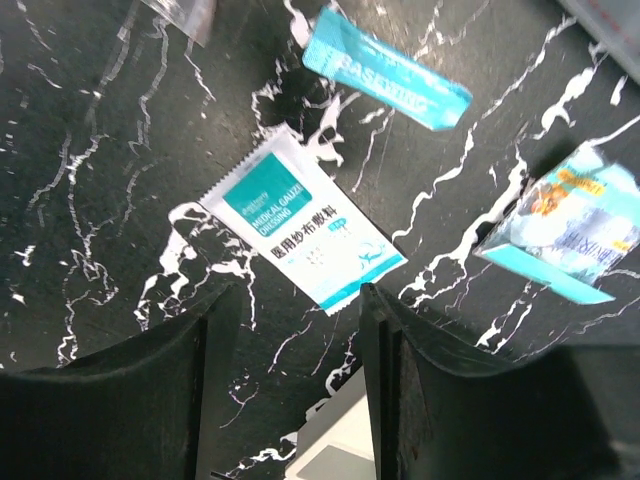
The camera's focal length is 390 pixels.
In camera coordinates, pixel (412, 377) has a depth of 0.073 m.
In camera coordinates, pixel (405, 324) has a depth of 0.097 m.
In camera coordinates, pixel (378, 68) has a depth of 0.170 m.
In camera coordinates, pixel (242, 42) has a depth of 0.166 m.
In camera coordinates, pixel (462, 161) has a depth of 0.194 m.
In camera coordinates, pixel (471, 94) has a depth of 0.178 m.
